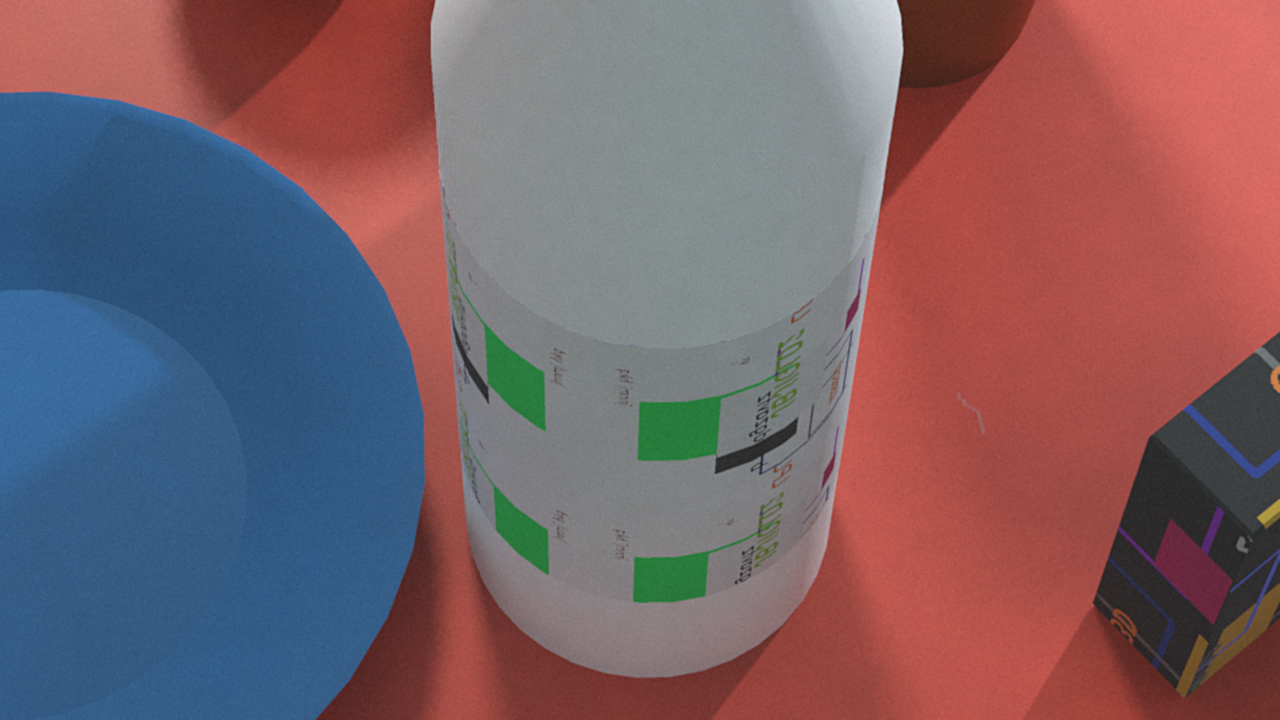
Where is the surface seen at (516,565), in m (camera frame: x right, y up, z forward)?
(-0.024, -0.040, 0.689)

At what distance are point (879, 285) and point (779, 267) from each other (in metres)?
0.193

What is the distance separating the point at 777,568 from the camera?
0.687 m

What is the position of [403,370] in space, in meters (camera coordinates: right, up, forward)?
(-0.048, -0.002, 0.719)

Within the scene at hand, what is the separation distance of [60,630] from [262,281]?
0.278 feet

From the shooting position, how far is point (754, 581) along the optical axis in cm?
68.4

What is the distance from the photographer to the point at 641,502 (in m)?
0.636

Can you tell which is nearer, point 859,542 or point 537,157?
point 537,157

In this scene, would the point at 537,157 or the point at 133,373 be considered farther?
the point at 133,373

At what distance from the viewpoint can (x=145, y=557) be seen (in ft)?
2.362

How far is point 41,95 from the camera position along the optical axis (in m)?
0.746

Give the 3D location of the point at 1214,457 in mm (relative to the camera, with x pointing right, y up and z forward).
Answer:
(106, -18, 647)

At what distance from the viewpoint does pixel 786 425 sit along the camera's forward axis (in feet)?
2.048

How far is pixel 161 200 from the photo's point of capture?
2.442ft

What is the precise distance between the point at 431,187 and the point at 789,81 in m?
0.239

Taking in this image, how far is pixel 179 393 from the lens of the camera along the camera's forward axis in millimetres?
737

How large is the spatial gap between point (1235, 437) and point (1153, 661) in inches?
3.18

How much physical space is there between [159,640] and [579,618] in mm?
88

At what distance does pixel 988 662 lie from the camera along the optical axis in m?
0.717

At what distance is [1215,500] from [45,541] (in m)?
0.241
